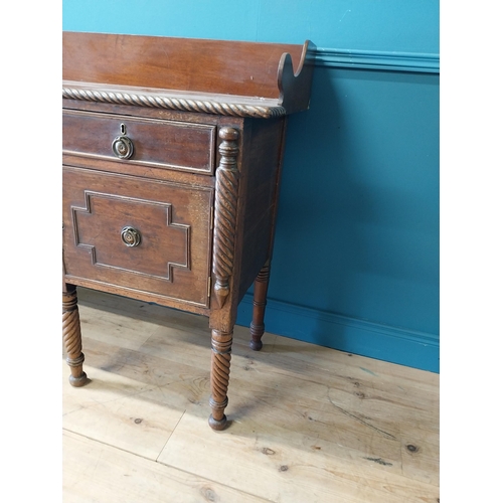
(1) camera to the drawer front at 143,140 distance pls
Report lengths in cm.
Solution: Around 177 cm.
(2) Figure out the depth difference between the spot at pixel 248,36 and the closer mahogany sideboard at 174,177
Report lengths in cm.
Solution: Around 41 cm.
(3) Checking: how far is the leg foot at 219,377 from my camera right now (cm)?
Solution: Around 200 cm.
